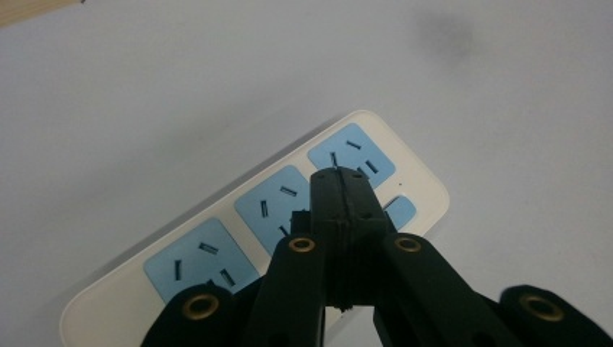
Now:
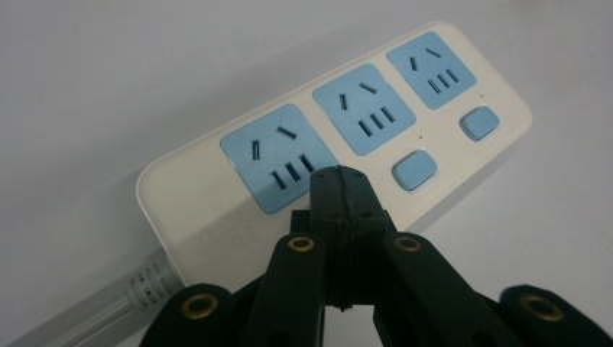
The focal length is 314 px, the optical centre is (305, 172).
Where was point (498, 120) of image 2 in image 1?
[415, 209]
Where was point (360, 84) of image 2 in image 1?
[281, 188]
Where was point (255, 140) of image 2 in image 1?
[177, 260]
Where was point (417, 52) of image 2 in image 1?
[337, 147]
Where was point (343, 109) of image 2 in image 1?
[264, 216]
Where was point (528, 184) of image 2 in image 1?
[459, 253]
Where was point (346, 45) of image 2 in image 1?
[280, 130]
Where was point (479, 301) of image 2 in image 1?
on the gripper
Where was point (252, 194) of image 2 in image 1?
hidden
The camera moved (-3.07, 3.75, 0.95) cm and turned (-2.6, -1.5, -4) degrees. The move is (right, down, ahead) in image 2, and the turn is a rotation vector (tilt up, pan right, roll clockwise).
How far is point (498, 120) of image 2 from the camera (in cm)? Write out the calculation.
Same point in image 1: (415, 209)
Lens distortion: small
Corrected for the turn = (415, 209) rotated by (2.6, 1.5, 4) degrees = (421, 203)
Disparity in y = 203 − 120 = 83 px
Pixels from centre = 203 − 172 = 31 px
Depth = (focal length × move down − pixels from centre × move ahead) ÷ disparity = (314 × 3.75 − 31 × 0.95) ÷ 83 = (1177.5 − 29.45) ÷ 83 = 1148.05 ÷ 83 = 13.8 cm
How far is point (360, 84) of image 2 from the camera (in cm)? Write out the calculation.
Same point in image 1: (281, 188)
Lens distortion: small
Corrected for the turn = (281, 188) rotated by (2.6, 1.5, 4) degrees = (289, 172)
Disparity in y = 172 − 84 = 88 px
Pixels from centre = 172 − 172 = 0 px
Depth = (focal length × move down − pixels from centre × move ahead) ÷ disparity = (314 × 3.75 − 0 × 0.95) ÷ 88 = (1177.5 − 0) ÷ 88 = 1177.5 ÷ 88 = 13.4 cm
